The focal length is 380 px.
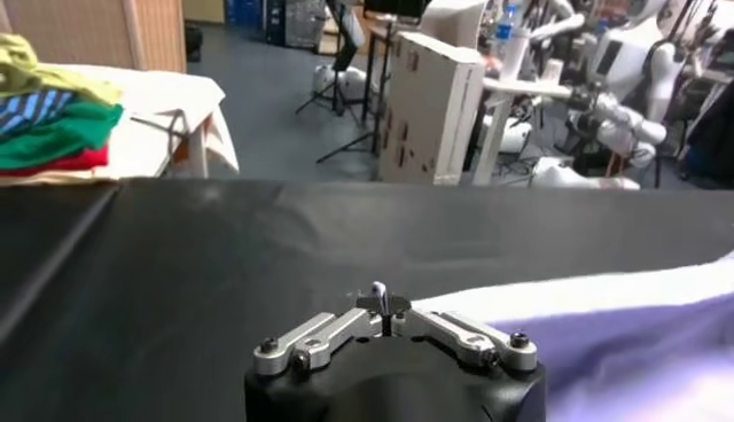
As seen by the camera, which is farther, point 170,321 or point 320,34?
point 320,34

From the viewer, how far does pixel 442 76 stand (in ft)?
4.342

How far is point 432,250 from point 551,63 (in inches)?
50.35

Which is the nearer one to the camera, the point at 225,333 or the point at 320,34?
the point at 225,333

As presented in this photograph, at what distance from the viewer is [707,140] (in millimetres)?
2736

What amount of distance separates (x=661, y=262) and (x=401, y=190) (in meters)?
0.371

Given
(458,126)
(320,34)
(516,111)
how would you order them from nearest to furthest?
(458,126)
(516,111)
(320,34)

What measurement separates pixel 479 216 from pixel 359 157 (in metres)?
2.137

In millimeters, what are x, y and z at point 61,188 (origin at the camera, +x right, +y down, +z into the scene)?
(-397, -30, 483)

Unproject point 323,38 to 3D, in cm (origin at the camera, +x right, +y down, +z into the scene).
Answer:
(-63.9, -252.8, 547.6)

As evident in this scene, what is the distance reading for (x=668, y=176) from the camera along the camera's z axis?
298.9 centimetres

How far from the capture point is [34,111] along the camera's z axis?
1.663 ft

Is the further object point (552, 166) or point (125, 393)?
point (552, 166)

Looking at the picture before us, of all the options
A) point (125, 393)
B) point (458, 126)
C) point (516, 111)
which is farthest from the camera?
point (516, 111)

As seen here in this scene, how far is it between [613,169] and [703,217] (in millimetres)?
1659

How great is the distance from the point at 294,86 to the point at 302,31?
2281 mm

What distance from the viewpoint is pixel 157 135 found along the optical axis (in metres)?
0.665

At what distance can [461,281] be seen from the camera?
16.80 inches

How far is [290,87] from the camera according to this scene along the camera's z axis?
391.6 centimetres

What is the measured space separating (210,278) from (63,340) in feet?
0.406

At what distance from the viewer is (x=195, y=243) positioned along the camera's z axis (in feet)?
1.395

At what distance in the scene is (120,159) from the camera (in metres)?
0.567

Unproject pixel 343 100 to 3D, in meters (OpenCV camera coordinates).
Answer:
(-0.224, -1.026, 3.470)
